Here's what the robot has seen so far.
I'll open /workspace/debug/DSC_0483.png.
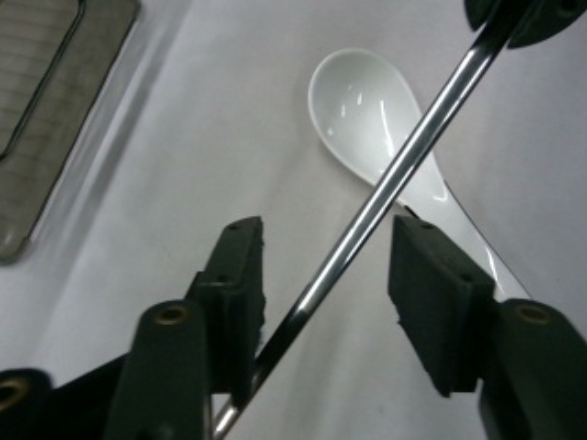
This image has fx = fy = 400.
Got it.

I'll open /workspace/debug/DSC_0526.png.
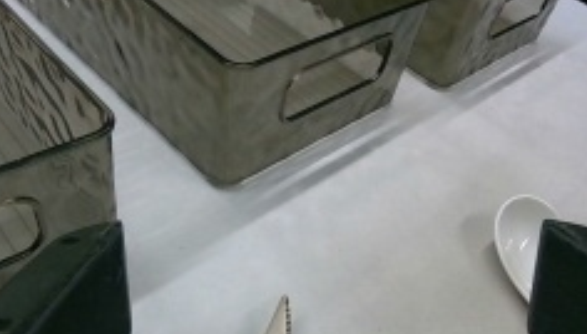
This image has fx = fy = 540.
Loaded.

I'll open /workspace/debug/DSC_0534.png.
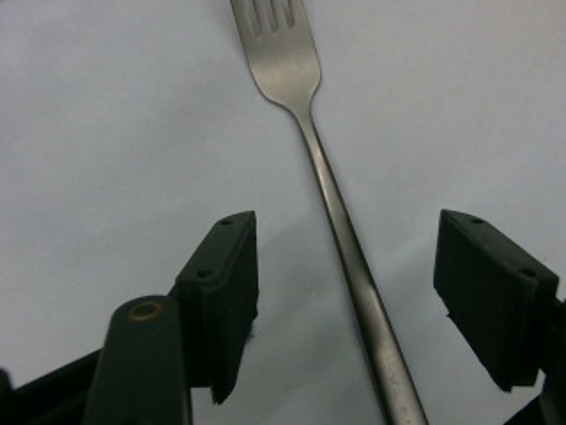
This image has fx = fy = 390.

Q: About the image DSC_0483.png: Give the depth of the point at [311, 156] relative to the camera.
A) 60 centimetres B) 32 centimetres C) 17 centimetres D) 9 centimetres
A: C)
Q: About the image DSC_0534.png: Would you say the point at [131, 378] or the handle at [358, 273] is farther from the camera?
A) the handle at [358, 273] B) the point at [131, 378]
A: A)
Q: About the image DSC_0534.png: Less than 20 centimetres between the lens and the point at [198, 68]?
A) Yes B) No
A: A)
